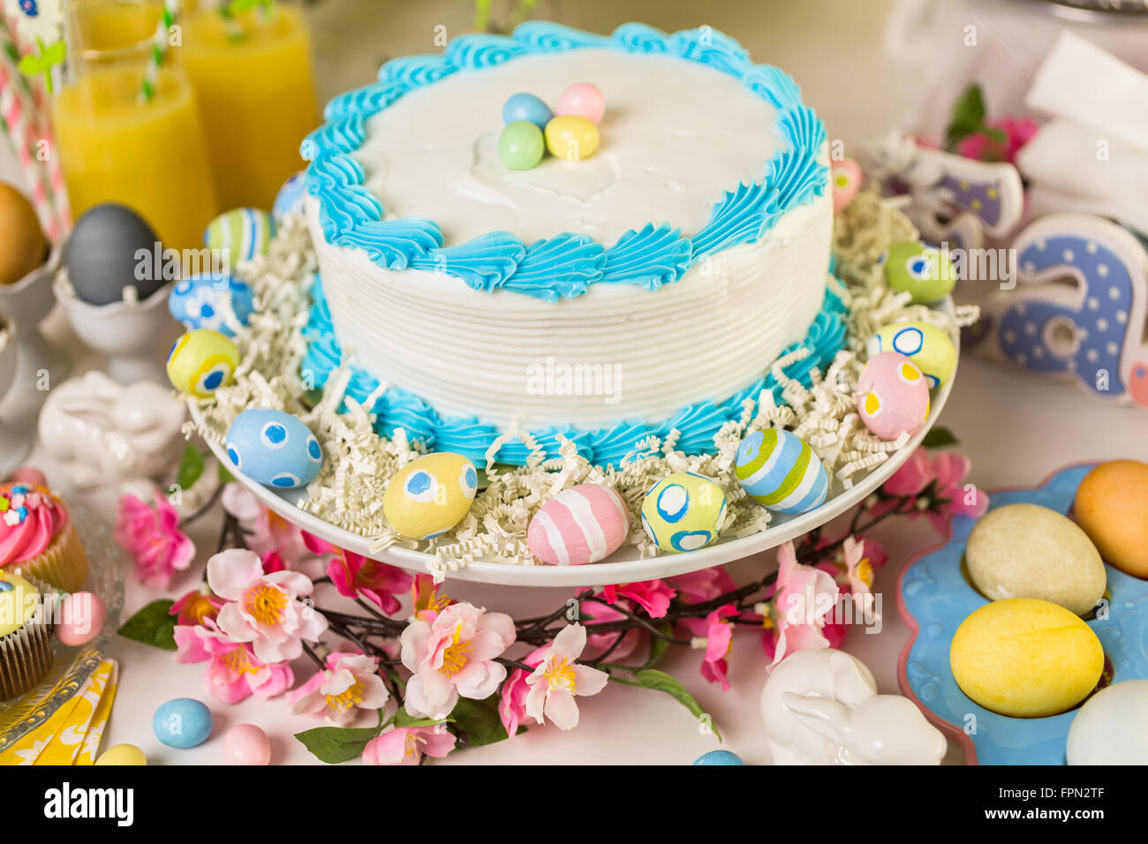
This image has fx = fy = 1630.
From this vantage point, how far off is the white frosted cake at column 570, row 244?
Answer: 59.3 cm
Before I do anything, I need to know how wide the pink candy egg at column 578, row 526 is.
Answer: 2.7 cm
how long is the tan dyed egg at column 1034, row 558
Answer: 5.6 cm
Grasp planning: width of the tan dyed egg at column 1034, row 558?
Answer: 3.6 cm
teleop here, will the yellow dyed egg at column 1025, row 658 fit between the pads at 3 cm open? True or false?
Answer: false
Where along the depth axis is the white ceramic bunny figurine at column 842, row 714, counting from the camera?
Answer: 56.8 cm
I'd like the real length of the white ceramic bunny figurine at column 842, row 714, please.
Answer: 6.7 cm
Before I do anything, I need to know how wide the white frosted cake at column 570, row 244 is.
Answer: 19.6 cm
